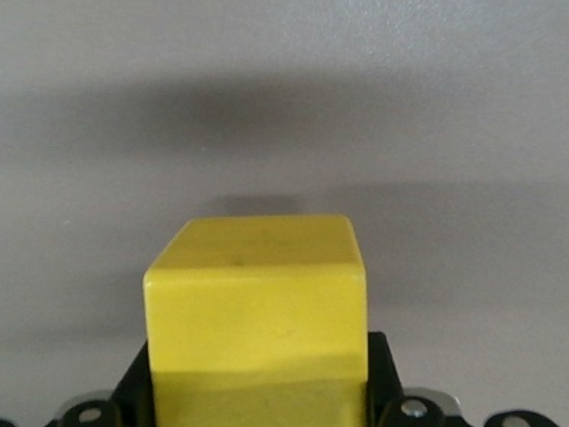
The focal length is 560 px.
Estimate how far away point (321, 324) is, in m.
0.12
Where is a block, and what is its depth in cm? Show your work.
Position in the image: (257, 298)
Edges: (149, 344), (365, 340)
Apparent size = sqrt((365 - 149)^2 + (344 - 340)^2) = 216 px
Actual size ≈ 4.9 cm
Depth = focal length * actual size / apparent size = 560 * 4.9 / 216 = 12.7 cm
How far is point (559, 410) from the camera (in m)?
0.22
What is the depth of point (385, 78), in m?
0.20
